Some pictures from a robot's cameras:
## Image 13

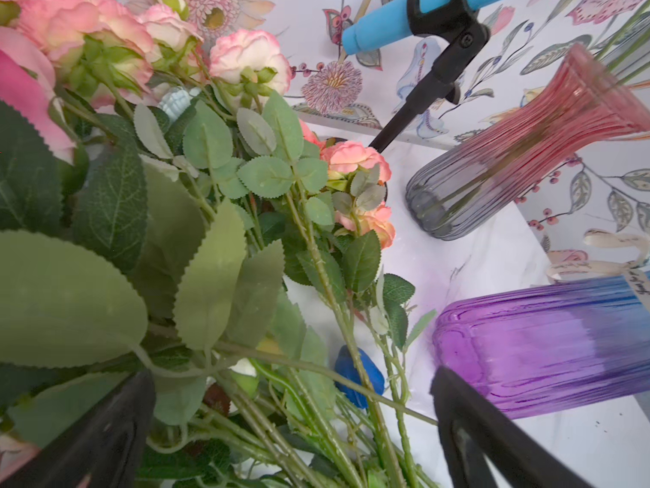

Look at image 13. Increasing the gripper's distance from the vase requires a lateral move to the left.
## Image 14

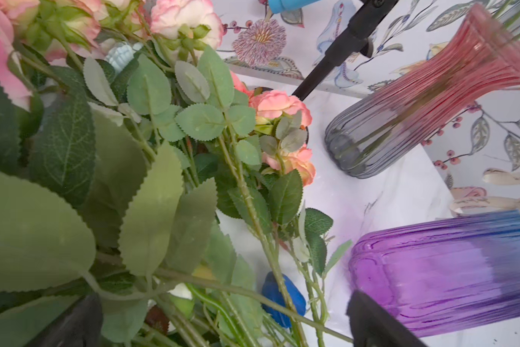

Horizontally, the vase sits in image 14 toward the right.
